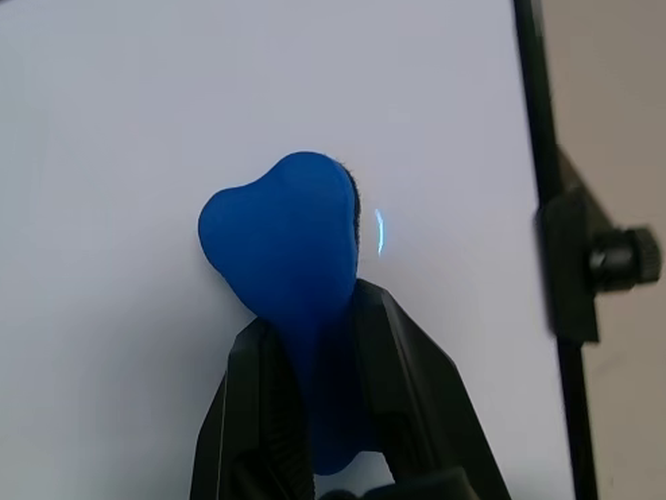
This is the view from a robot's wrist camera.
depth reading for the eraser at (290, 240): 12.4 centimeters
the point at (353, 422) observed depth: 12.9 centimeters
straight-line distance the point at (502, 367) to the eraser at (290, 240): 8.1 centimeters
front-most of the point at (240, 465), the point at (502, 367): the point at (240, 465)
distance from the point at (353, 422) to the point at (395, 22): 11.8 centimeters
the point at (662, 84) depth: 15.4 centimeters
direct distance the point at (198, 100)–the point at (240, 465): 12.8 centimeters
